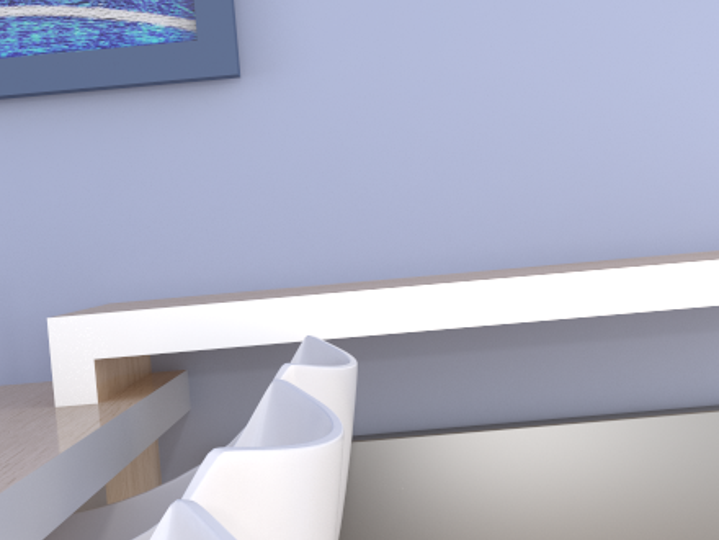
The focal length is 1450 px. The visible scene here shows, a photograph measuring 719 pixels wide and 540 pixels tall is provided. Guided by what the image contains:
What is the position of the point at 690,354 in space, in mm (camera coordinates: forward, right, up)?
(2418, 552, -140)

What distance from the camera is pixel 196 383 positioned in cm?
243

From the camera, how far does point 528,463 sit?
235cm

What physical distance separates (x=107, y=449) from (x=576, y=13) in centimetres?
115

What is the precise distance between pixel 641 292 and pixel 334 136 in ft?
2.22

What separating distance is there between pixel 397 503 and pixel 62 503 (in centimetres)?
97

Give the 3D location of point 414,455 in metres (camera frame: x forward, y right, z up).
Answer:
(2.35, 0.09, -0.30)

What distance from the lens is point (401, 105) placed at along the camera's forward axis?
2.42m

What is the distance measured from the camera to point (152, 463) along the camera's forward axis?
7.75 ft

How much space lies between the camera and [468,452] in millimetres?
2346

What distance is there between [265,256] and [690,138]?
2.41 feet

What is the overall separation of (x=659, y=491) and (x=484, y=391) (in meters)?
0.33

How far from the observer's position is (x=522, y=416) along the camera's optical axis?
7.95ft

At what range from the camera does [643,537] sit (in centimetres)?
234

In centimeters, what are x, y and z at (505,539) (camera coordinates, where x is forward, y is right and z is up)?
(235, 24, -44)

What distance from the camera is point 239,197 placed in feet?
7.95

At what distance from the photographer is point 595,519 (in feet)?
7.69

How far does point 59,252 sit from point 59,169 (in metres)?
0.14
